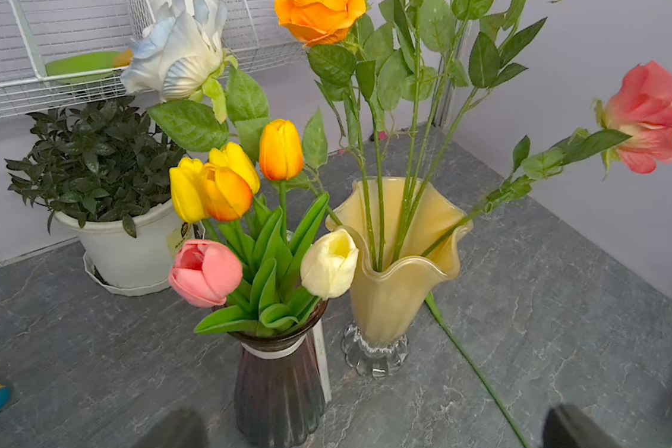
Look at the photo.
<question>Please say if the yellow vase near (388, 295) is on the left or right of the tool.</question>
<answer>right</answer>
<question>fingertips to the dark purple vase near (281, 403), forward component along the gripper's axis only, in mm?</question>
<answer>202 millimeters</answer>
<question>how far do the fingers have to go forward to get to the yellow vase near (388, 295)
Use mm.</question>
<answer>258 millimeters</answer>
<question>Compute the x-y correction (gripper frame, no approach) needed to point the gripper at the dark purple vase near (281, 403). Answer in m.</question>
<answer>0.084 meters left / 0.256 meters down</answer>
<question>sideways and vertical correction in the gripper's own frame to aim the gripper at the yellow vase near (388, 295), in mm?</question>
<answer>22 millimeters right / 176 millimeters down</answer>
